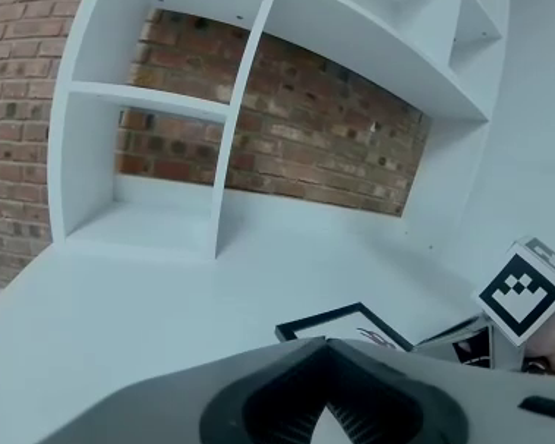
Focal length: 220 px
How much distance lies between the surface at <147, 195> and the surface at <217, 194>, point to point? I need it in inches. About 11.9 in.
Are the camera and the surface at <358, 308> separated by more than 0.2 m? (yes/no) yes
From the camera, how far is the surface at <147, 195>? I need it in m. Around 0.551 m.
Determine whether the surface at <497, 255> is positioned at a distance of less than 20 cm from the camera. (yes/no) no
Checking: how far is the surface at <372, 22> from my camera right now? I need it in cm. Looks like 31.2 cm.
